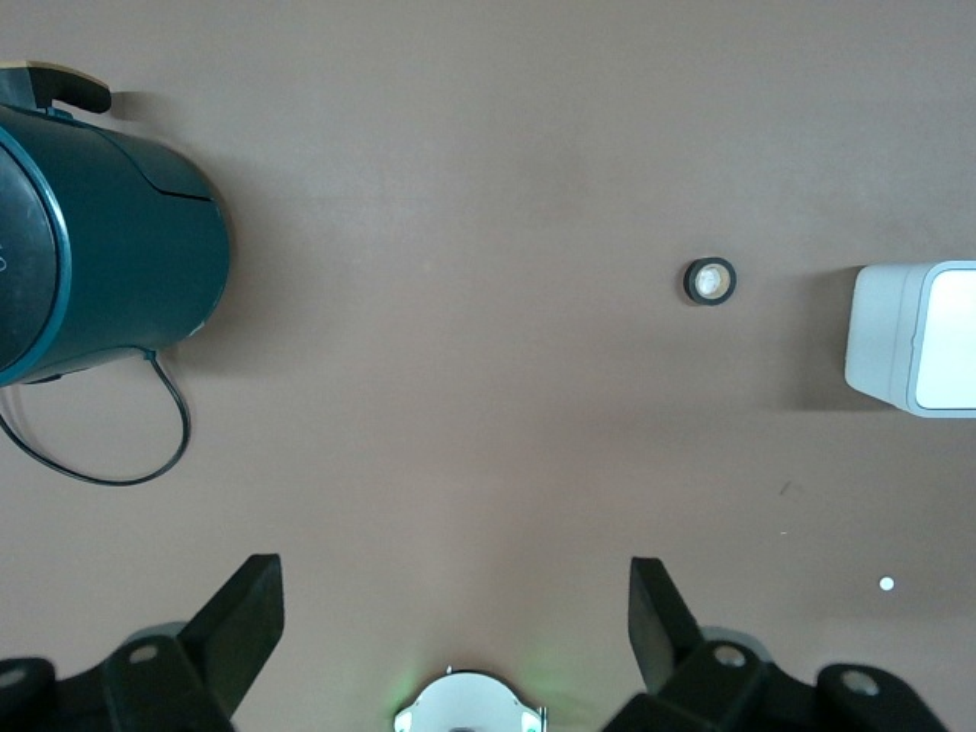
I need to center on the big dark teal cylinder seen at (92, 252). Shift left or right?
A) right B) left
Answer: B
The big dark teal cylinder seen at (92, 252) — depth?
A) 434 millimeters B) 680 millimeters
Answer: A
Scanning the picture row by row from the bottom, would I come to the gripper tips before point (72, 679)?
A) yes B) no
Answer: B
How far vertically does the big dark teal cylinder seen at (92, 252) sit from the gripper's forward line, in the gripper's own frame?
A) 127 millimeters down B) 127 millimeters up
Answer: B
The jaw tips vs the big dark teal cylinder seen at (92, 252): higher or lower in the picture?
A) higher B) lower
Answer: B
